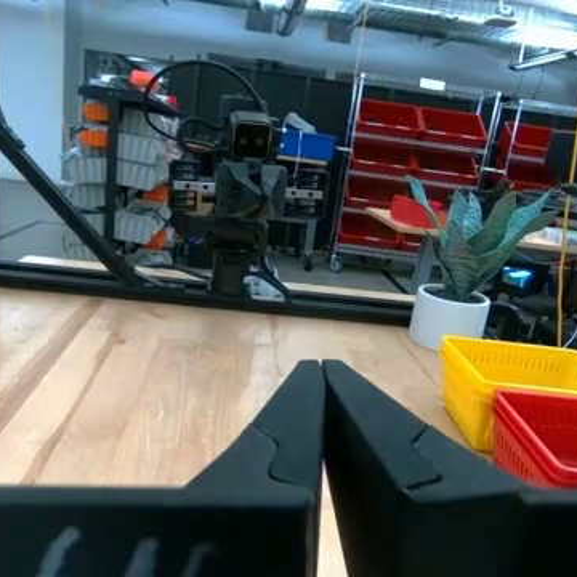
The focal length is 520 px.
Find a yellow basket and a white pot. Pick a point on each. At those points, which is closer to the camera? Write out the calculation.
Yellow basket: pixel (552, 363), depth ≈ 53.9 cm
White pot: pixel (443, 318), depth ≈ 68.5 cm
Depths: 53.9 < 68.5
Closer to the camera: yellow basket
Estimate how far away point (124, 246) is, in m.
2.895
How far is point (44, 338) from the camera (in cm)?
58.1
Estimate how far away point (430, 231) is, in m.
2.360
